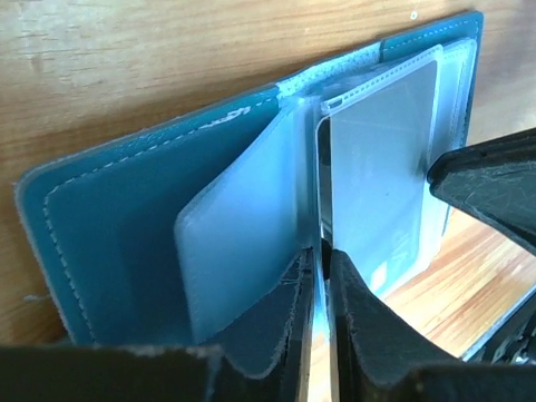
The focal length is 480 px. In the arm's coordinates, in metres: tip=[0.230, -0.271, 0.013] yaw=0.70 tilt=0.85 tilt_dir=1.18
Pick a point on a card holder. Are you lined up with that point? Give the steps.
Card holder: pixel (172, 215)
Where the gripper would land if lowered straight down: (298, 246)
Offset right in the picture ≈ -0.044 m
Offset up in the picture ≈ 0.033 m
Picture right, in the arm's axes = (cos(yaw), sin(yaw)) = (cos(0.70), sin(0.70)) = (0.765, 0.644)
Picture up, in the arm's axes = (-sin(yaw), cos(yaw)) = (-0.644, 0.765)
Move = offset right * picture right + offset up * picture up = -0.044 * (0.765, 0.644) + 0.033 * (-0.644, 0.765) = (-0.055, -0.003) m
Target = tip + move = (0.230, -0.271) + (-0.055, -0.003) = (0.175, -0.274) m
Length of the move = sqrt((-0.055)^2 + (-0.003)^2) = 0.055 m
Lined up (within 0.02 m)? 0.055 >= 0.02, so no
